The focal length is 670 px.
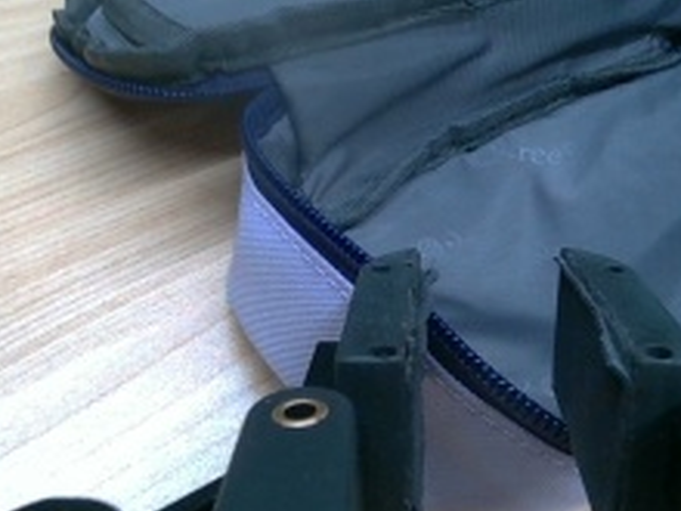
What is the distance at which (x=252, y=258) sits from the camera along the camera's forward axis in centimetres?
13.6

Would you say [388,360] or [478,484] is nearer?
[388,360]

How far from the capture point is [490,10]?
0.198m

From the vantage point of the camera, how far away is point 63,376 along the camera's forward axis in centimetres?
15.1

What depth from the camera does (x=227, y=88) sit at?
177 millimetres

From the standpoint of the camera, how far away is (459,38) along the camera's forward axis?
0.636 feet

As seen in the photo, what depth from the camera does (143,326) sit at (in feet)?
0.524

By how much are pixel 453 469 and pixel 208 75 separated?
11.9 cm

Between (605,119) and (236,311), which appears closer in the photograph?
(236,311)

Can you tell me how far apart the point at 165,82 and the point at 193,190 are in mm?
29

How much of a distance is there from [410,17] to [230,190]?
7.0 centimetres

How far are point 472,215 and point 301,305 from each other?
72 mm

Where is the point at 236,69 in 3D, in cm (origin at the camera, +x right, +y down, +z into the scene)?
(-2.6, -4.7, 17.7)

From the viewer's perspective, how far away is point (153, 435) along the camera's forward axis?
0.470 feet

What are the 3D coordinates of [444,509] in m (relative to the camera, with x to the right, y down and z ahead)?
(0.020, 0.048, 0.125)

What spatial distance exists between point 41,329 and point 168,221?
4.0 cm

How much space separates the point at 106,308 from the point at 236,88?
0.063 m

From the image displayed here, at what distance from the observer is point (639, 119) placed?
0.685ft

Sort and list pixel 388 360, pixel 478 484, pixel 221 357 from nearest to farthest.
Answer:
pixel 388 360
pixel 478 484
pixel 221 357

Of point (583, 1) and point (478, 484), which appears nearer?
point (478, 484)

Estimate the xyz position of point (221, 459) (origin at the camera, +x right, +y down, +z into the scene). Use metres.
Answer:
(-0.024, 0.042, 0.141)

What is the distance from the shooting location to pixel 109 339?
0.157 meters

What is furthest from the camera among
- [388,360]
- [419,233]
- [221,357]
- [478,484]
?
[419,233]
